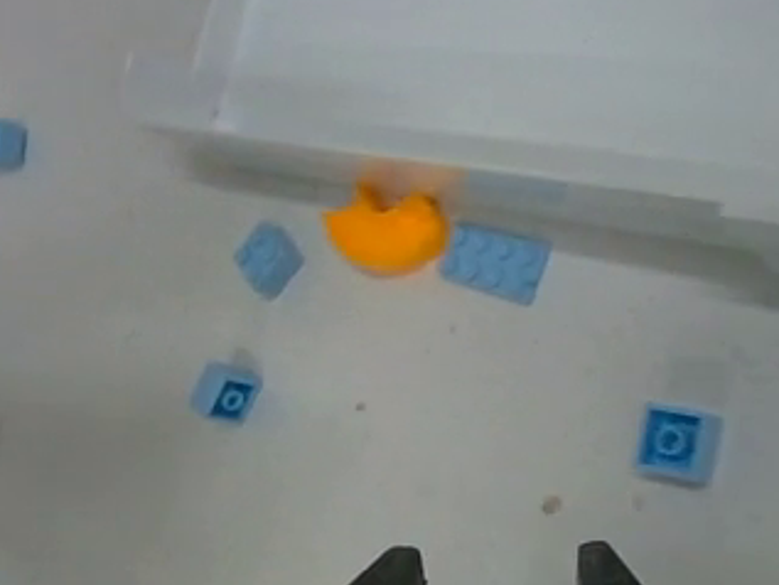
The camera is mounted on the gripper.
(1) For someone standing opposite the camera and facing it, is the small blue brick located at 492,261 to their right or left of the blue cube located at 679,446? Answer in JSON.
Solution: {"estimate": "right"}
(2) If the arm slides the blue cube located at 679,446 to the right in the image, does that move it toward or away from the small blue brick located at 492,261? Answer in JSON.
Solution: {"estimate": "away from"}
